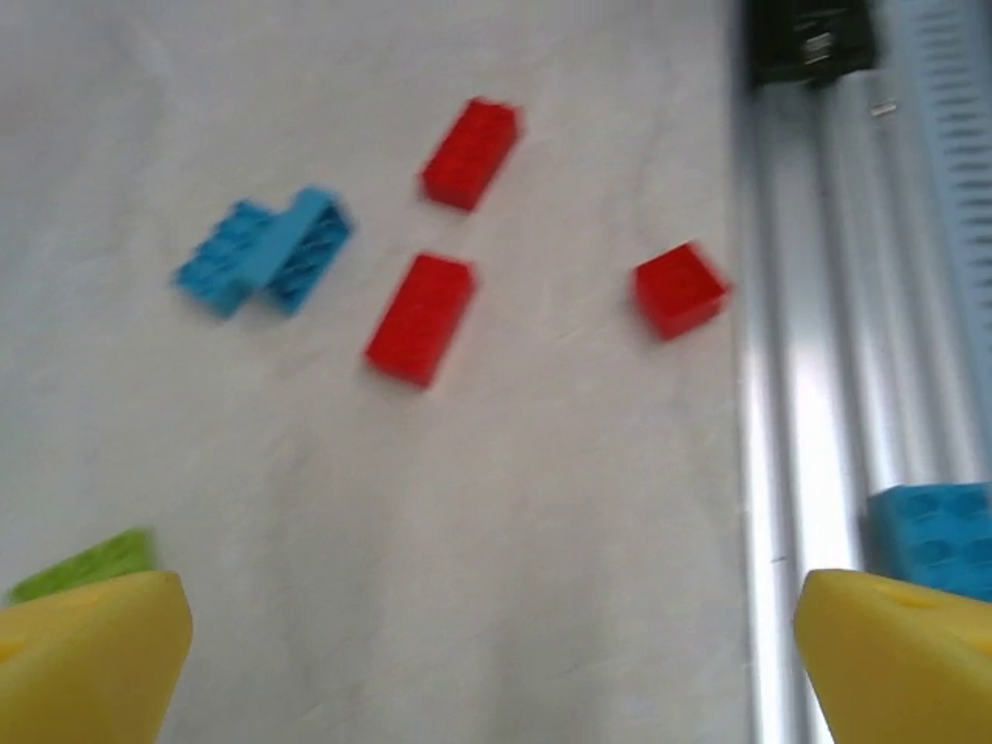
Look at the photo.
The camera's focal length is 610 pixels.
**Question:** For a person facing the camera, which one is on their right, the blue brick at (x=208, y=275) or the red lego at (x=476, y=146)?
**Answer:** the blue brick

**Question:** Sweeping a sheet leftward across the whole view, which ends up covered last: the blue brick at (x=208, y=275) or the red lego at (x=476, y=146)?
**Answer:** the blue brick

